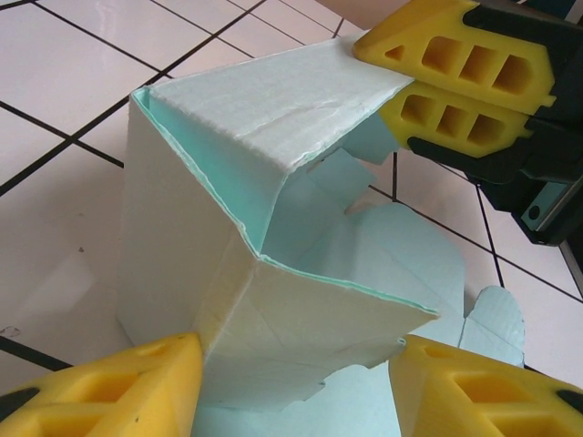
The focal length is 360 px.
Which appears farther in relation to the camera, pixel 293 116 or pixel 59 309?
pixel 59 309

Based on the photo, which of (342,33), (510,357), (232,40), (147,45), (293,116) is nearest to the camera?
(293,116)

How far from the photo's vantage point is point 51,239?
0.15 metres

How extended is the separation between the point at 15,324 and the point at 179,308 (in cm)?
7.9

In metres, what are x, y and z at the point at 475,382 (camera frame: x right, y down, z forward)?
(0.037, 0.033, 0.072)

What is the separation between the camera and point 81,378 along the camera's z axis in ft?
0.23

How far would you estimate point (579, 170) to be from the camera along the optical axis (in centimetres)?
12.7

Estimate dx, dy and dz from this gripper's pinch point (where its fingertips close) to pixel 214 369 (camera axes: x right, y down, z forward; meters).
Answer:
(-0.022, 0.006, 0.004)

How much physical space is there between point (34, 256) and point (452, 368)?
15.6 cm

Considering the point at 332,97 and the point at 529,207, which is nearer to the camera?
the point at 332,97

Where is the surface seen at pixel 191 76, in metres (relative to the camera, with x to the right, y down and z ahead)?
(-0.023, -0.034, 0.085)

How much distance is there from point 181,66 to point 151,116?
0.777 feet

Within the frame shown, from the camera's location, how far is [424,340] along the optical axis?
0.283 feet

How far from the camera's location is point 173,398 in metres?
0.07

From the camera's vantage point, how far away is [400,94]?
0.422ft

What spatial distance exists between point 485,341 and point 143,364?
0.22m

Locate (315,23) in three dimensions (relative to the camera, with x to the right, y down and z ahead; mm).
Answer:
(35, -268, 486)

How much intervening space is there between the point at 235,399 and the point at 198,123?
0.10 meters

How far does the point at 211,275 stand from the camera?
0.252 feet

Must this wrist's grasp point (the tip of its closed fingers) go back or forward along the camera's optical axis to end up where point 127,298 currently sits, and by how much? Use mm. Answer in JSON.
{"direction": "forward", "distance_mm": 29}

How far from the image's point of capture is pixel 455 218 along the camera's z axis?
31.1 centimetres

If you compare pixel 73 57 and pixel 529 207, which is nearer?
pixel 529 207

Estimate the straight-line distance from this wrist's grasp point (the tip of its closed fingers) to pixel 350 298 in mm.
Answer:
30

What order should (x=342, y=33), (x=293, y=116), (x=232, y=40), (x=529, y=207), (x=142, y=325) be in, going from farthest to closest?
(x=342, y=33) > (x=232, y=40) > (x=529, y=207) > (x=142, y=325) > (x=293, y=116)

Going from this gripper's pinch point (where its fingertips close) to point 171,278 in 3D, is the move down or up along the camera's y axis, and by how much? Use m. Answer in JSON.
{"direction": "up", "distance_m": 0.020}

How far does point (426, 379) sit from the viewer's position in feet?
0.23

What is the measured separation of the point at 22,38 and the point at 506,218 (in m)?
0.42
